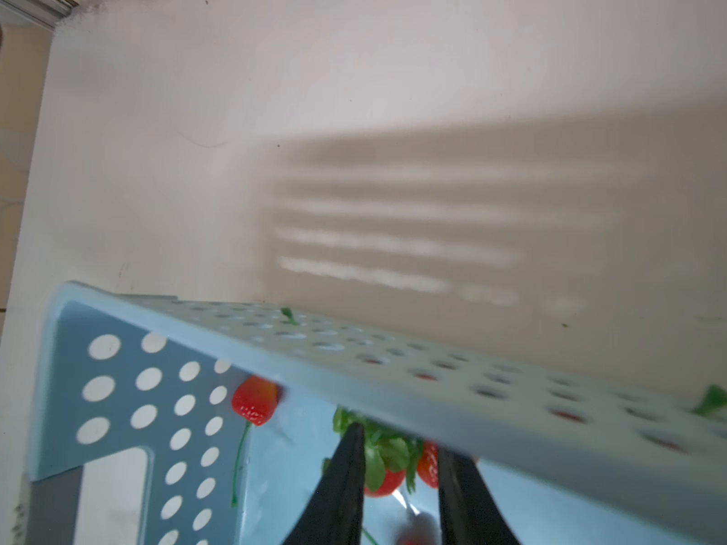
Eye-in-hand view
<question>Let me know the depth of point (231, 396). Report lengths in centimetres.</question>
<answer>Around 16.3 centimetres.</answer>
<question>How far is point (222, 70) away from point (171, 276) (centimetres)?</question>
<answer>Around 14.2 centimetres.</answer>
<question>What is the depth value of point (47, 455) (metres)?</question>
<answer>Around 0.113 metres.</answer>
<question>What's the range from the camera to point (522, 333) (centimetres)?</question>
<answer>Around 10.9 centimetres.</answer>
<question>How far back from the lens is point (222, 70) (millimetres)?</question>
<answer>Around 224 millimetres.</answer>
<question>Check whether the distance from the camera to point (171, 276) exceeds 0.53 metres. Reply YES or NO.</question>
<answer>NO.</answer>
